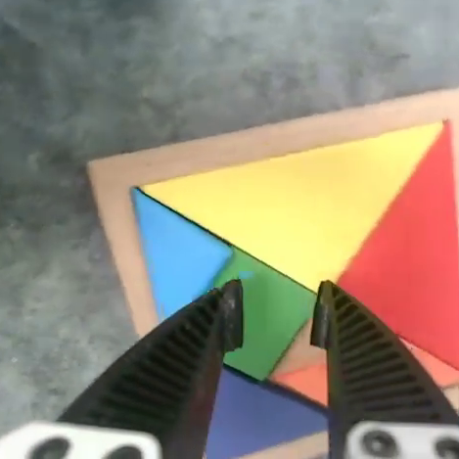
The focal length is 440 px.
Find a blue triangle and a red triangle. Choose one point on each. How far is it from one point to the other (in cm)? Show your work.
Blue triangle: pixel (184, 257), depth ≈ 13.3 cm
Red triangle: pixel (403, 272), depth ≈ 15.1 cm
Offset across the image ≈ 7.1 cm
Depth offset = 15.1 - 13.3 = 1.8 cm
Straight-line distance = sqrt(offset across the image^2 + depth offset^2) = sqrt(7.1^2 + 1.8^2) = 7.3 cm
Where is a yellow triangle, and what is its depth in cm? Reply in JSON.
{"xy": [301, 209], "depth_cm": 13.9}
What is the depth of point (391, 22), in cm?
14.2
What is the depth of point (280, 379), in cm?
15.2
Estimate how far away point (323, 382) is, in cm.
15.6
